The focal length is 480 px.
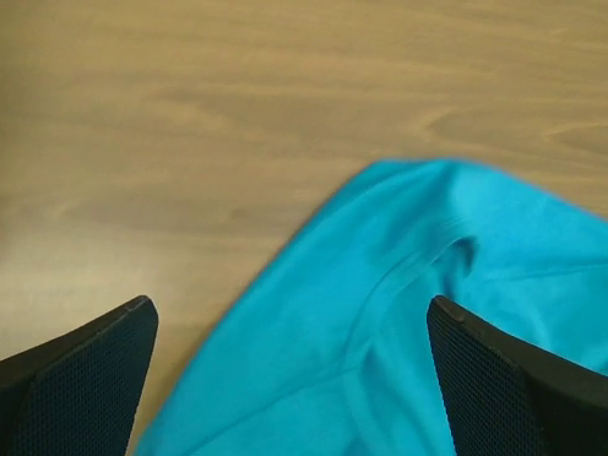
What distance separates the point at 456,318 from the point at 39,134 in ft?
0.85

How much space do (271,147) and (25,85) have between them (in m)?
0.15

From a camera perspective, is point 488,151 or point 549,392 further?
point 488,151

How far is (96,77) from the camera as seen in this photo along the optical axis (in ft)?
0.96

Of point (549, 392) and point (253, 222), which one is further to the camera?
point (253, 222)

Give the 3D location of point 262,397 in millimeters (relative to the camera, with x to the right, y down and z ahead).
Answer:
(-24, 101, 282)

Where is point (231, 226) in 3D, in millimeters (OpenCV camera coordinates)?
(-45, -1, 299)

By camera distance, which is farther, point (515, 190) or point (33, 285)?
point (515, 190)

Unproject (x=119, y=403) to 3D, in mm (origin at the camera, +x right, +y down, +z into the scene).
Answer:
(-47, 45, 119)

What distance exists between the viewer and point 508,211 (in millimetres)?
343

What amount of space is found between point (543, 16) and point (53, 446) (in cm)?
44.5

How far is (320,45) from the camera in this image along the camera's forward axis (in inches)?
13.23

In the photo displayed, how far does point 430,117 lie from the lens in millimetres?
349

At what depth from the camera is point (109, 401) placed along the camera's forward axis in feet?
0.37

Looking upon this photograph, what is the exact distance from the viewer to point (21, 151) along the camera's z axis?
0.904 ft

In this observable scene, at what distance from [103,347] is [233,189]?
0.20 metres

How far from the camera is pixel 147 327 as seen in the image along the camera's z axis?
0.14 m

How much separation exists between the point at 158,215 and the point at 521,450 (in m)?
0.25

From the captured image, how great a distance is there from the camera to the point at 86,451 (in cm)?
10.3

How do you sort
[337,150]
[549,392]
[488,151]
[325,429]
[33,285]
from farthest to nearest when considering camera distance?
[488,151], [337,150], [325,429], [33,285], [549,392]

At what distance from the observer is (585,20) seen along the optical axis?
0.41 metres

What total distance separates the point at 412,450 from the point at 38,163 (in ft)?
0.93

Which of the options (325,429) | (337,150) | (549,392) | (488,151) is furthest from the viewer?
(488,151)
